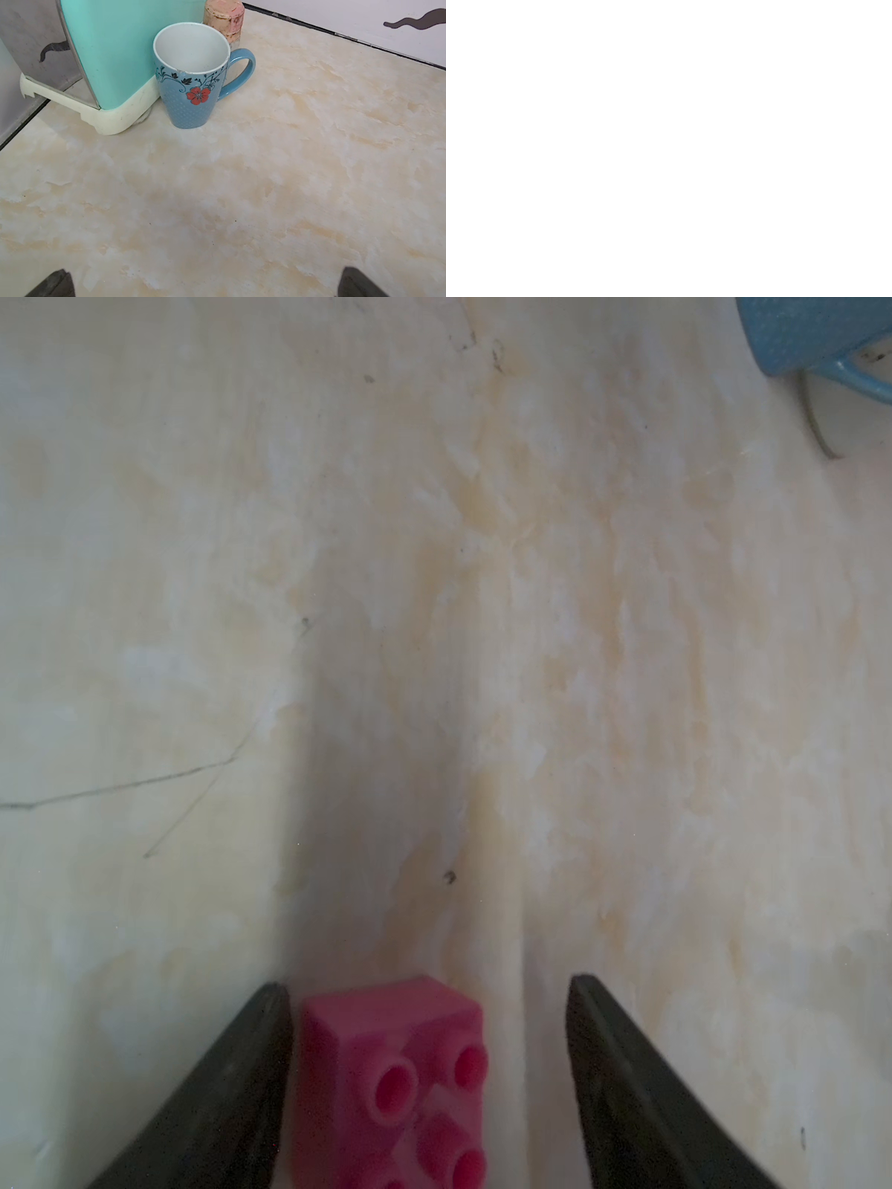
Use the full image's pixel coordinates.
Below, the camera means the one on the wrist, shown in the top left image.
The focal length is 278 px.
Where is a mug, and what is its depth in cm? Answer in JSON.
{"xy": [191, 76], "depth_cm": 27.5}
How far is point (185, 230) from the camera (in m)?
0.29
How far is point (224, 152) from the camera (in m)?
0.35
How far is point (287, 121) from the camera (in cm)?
38.6
